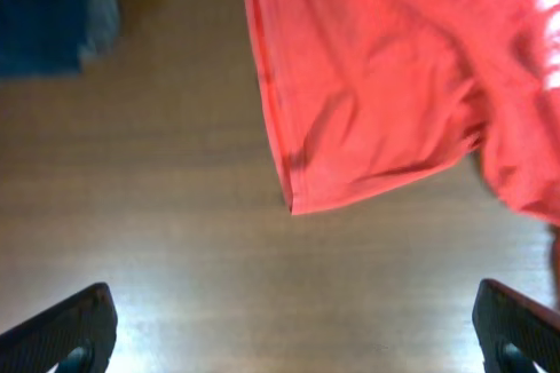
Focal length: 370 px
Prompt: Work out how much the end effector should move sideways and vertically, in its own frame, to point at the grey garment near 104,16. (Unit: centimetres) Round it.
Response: Left 19 cm and up 5 cm.

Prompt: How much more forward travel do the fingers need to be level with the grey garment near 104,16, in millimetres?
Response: ~313 mm.

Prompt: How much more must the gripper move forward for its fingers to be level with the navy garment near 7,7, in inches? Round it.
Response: ~11 in.

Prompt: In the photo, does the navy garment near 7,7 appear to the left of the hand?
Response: Yes.

